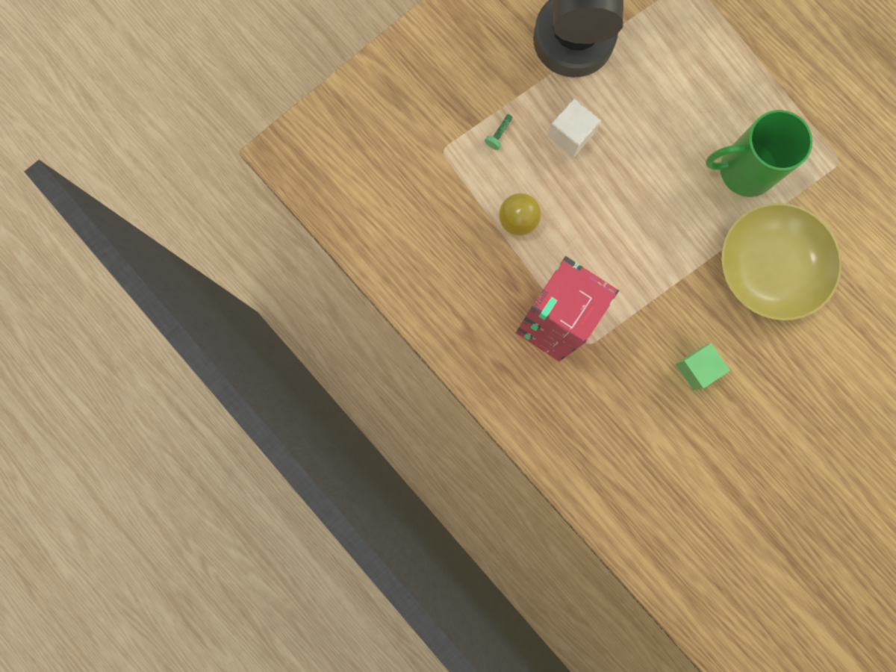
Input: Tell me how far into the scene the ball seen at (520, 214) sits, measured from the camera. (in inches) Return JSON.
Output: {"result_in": 41}
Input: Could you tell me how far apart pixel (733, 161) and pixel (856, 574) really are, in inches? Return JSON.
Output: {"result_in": 22}
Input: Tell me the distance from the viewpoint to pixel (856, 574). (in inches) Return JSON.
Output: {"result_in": 40}
